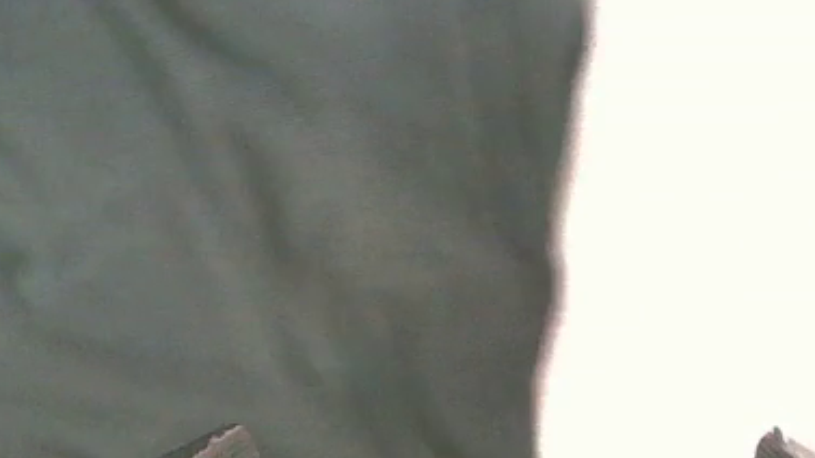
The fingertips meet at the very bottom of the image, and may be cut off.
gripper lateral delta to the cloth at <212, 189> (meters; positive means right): -0.082
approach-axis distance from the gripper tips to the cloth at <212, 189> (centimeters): 9.7
